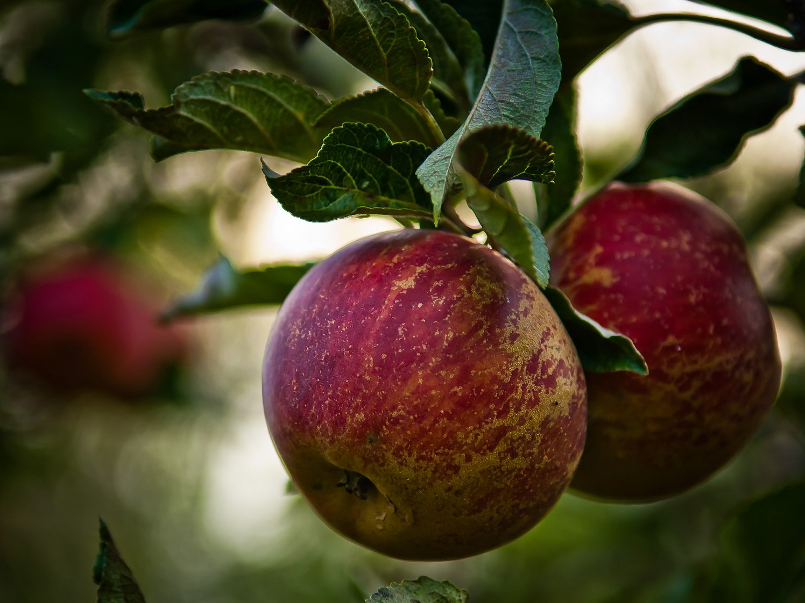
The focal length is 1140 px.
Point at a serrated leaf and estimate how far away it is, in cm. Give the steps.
Location: (228, 115)
Edges: (86, 93), (317, 117)
Size in the image = √((317 - 86)² + (117 - 93)²) = 232 px
Physical size ≈ 5.5 cm
Distance from the camera = focal length × physical size / size in the image = 1140 × 5.5 / 232 = 27.0 cm
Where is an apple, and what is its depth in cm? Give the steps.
Location: (423, 394)
Edges: (330, 258), (518, 533)
Size in the image = √((518 - 330)² + (533 - 258)²) = 333 px
Physical size ≈ 7.4 cm
Distance from the camera = focal length × physical size / size in the image = 1140 × 7.4 / 333 = 25.3 cm
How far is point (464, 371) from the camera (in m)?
0.24
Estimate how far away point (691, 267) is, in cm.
29.0
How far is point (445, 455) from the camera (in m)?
0.24
